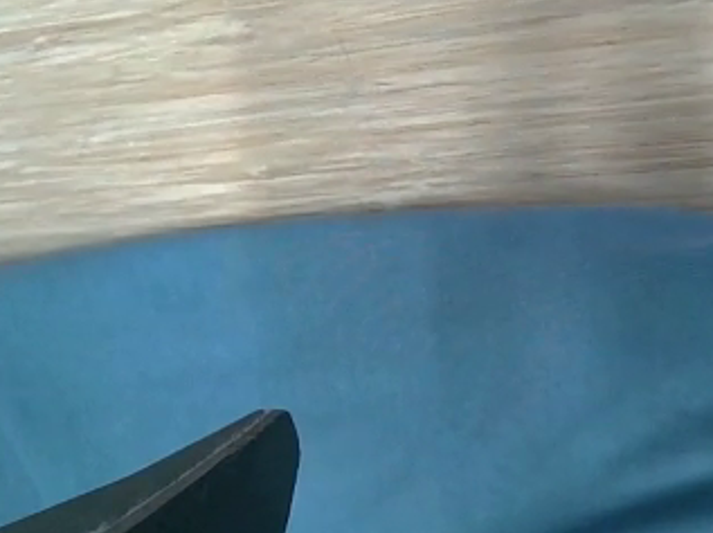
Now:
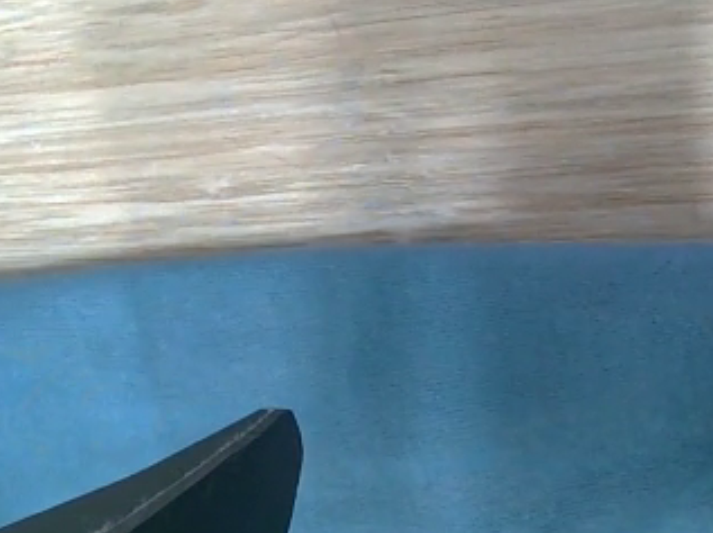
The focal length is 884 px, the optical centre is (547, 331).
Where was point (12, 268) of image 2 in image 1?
[105, 237]
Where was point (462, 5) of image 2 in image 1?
[433, 36]
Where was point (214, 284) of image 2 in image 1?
[253, 245]
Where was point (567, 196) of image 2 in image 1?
[508, 174]
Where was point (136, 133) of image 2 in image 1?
[202, 132]
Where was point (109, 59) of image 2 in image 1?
[186, 78]
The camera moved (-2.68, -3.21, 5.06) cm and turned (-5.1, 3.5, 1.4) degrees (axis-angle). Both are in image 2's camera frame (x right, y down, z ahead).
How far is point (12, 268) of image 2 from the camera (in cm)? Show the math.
In image 1: (105, 237)
Lens distortion: small
Corrected for the turn = (105, 237) rotated by (5.1, -3.5, -1.4) degrees = (25, 164)
Shift in y = 164 - 268 = -104 px
Pixels from centre = 164 - 331 = -167 px
Depth = (focal length × move down - pixels from centre × move ahead) / shift = (884 × (-3.21) - (-167) × 5.06) / (-104) = (-2837.64 - (-845.02)) / (-104) = -1992.62 / (-104) = 19.2 cm
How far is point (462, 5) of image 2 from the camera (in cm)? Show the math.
In image 1: (433, 36)
Lens distortion: small
Corrected for the turn = (433, 36) rotated by (5.1, -3.5, -1.4) degrees = (364, -54)
Shift in x = 364 - 462 = -98 px
Pixels from centre = 364 - 547 = -183 px
Depth = (focal length × move right - pixels from centre × move ahead) / shift = (884 × (-2.68) - (-183) × 5.06) / (-98) = (-2369.12 - (-925.98)) / (-98) = -1443.14 / (-98) = 14.7 cm
